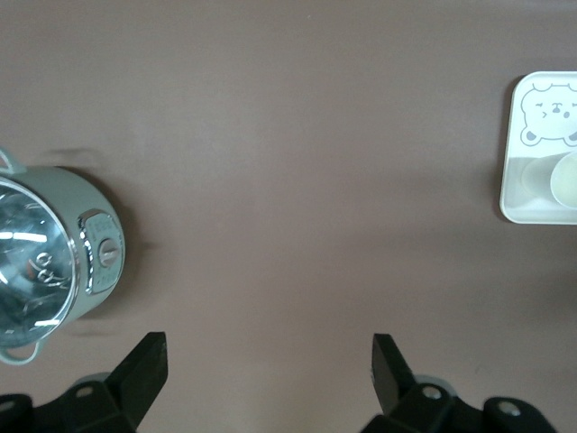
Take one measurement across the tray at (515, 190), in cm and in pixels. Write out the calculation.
True size ≈ 22.2 cm
Edges: (538, 72), (538, 223)
Size in the image = 223 − 72 = 151 px
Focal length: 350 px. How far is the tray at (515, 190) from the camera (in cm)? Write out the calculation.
Depth = focal length × true size / size in the image = 350 × 22.2 / 151 = 51.5 cm
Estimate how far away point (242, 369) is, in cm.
61.2
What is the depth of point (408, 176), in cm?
54.1
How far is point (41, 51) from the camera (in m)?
0.539
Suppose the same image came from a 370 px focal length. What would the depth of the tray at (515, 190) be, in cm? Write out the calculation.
Depth = focal length × true size / size in the image = 370 × 22.2 / 151 = 54.4 cm
